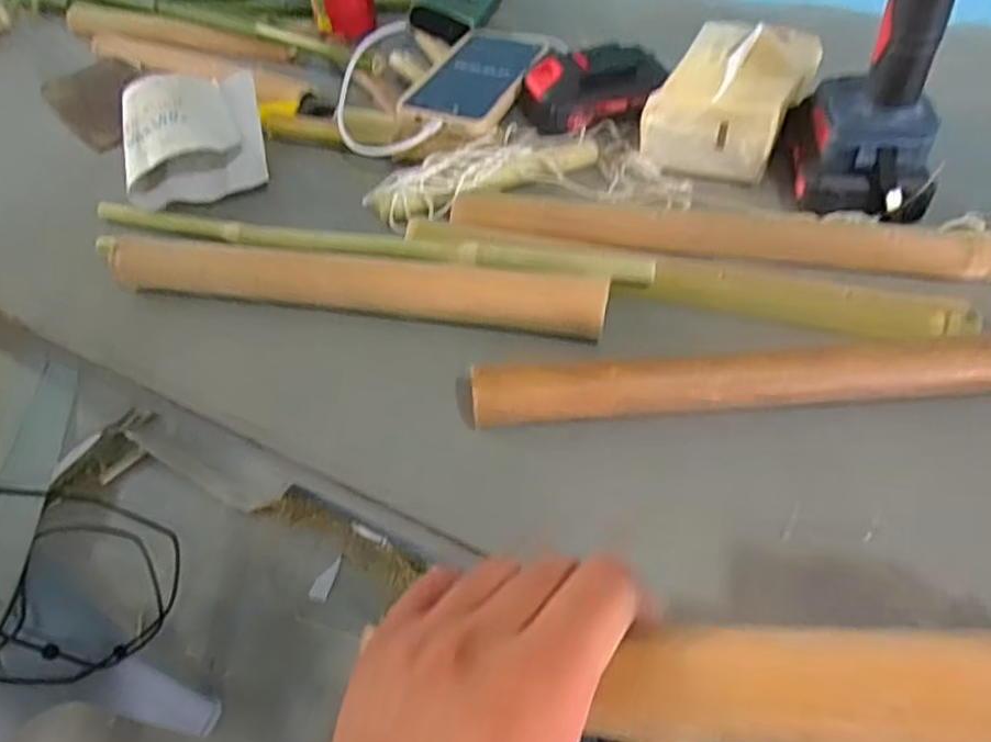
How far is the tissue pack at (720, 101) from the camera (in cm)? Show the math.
Endpoints: (766, 23), (685, 174)
Actual size: about 12.8 cm
Size in the image = sqrt((766 - 685)^2 + (174 - 23)^2) = 171 px
Focal length: about 700 px
Distance = focal length * actual size / size in the image = 700 * 12.8 / 171 = 52.4 cm
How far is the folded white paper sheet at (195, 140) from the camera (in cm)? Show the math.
Endpoints: (122, 140), (264, 141)
Actual size: about 11.8 cm
Size in the image = sqrt((264 - 122)^2 + (141 - 140)^2) = 142 px
Distance = focal length * actual size / size in the image = 700 * 11.8 / 142 = 58.2 cm
